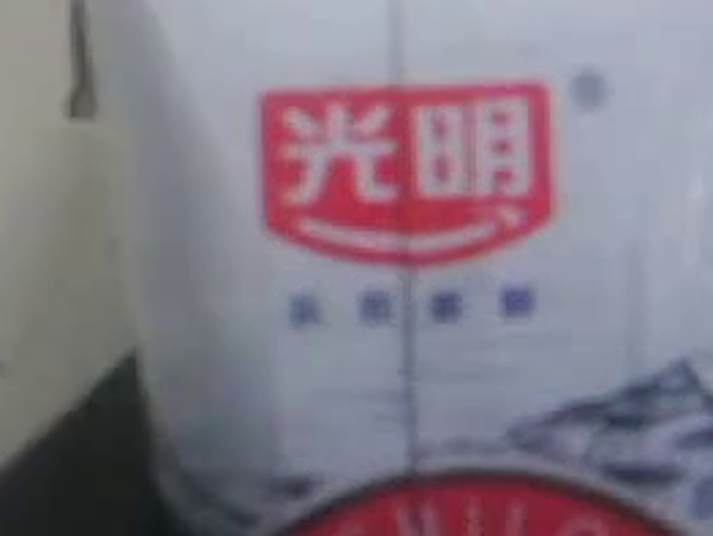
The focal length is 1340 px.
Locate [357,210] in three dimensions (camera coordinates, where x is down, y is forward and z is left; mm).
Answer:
(-3, 74, 0)

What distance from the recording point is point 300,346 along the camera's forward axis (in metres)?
0.08

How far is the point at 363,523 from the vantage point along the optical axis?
8.0cm

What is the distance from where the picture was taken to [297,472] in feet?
0.26

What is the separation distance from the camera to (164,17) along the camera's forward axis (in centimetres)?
7.4

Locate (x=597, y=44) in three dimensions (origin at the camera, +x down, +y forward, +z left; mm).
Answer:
(-12, 71, -13)

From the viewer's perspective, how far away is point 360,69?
7.2 centimetres

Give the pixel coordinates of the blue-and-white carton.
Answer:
[461, 164]

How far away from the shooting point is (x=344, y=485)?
0.260 feet

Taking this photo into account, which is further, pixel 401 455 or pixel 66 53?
pixel 66 53

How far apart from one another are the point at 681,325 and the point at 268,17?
0.03 metres

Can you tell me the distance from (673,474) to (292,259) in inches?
1.01

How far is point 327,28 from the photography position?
0.236ft

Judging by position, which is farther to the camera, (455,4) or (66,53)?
(66,53)

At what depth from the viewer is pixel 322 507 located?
80 mm

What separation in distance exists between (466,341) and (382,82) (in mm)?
15
